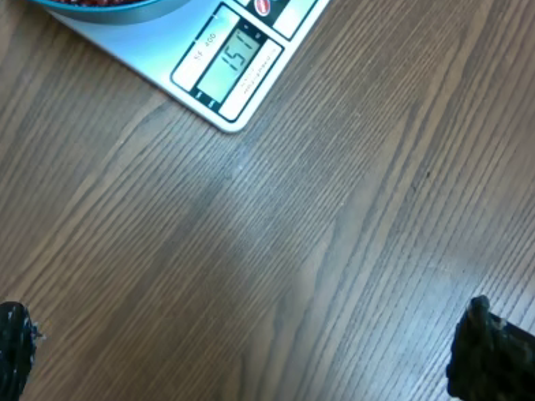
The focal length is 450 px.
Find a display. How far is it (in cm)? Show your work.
Pixel: (235, 56)
Endpoints: (209, 95), (248, 36)
Size in pixels = sqrt((248 - 209)**2 + (95 - 36)**2) = 71 px
True size ~ 5.1 cm
Distance from the camera = focal length * true size / size in pixels = 450 * 5.1 / 71 = 32.3 cm
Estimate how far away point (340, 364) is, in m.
0.325
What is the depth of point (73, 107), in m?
0.319
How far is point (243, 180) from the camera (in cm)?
32.7
